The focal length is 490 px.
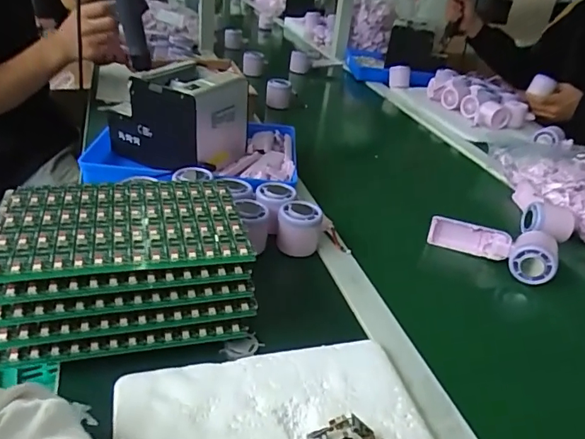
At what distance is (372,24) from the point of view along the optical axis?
57.91 inches

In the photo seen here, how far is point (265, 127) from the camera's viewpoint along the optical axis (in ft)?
2.89

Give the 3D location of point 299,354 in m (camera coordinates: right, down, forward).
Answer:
(0.007, 0.129, 0.461)

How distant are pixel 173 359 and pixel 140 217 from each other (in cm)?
14.3

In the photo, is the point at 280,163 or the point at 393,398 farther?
the point at 280,163

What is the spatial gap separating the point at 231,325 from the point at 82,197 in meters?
0.20

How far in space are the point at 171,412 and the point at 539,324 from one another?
61.3cm

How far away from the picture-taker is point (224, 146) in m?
0.77

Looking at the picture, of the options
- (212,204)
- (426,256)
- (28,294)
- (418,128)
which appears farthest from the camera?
(418,128)

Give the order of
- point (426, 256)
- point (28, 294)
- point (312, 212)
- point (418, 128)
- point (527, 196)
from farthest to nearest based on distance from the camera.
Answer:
1. point (418, 128)
2. point (527, 196)
3. point (426, 256)
4. point (312, 212)
5. point (28, 294)

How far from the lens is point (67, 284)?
1.363ft

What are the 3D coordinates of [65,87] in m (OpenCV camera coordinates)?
(-0.574, -0.334, 1.246)

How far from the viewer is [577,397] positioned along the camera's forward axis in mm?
735

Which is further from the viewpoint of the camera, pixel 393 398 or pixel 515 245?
pixel 515 245

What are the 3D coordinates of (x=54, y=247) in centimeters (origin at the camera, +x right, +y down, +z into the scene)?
(-20.9, 2.5, 42.9)

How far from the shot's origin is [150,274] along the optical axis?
1.429 feet

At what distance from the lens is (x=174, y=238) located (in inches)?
18.25

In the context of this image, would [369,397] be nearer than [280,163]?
Yes

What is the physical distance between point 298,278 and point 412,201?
3.611 feet

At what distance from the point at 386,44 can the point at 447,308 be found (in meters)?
1.03

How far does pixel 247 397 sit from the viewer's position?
41.3cm

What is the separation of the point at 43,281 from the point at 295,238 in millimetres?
290

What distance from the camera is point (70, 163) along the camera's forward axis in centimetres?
103.4
